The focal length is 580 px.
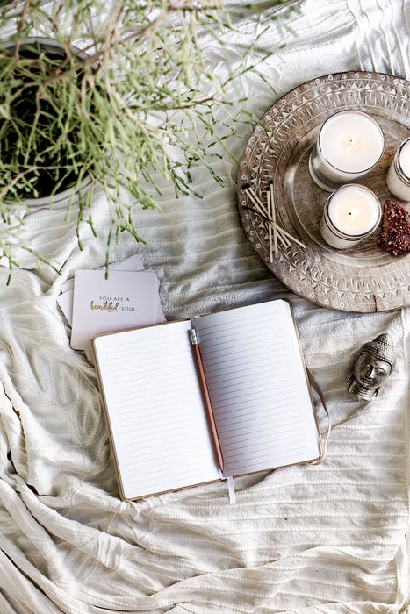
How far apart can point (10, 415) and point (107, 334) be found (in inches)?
8.9

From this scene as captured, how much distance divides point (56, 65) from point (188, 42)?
176 mm

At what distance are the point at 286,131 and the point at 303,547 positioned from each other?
2.45 ft

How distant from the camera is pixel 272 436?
1025 mm

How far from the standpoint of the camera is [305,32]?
1089 mm

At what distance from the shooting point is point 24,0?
97cm

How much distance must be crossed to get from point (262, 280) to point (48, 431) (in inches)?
19.0

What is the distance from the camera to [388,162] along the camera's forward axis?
3.29ft

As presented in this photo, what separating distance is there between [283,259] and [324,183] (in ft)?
0.48

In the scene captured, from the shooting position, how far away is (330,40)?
1090 millimetres

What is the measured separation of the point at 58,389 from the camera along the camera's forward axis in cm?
106

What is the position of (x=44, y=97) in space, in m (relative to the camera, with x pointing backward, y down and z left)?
(-0.59, -0.22, 0.16)

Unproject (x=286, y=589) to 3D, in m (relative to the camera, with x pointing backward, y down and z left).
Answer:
(-1.04, 0.51, -0.15)

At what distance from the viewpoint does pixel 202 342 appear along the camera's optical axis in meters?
1.04

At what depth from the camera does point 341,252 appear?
39.2 inches

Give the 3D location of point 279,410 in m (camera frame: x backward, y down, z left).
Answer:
(-1.03, 0.18, -0.13)

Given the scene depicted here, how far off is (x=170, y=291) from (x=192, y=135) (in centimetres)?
29

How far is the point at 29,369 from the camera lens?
3.49 ft
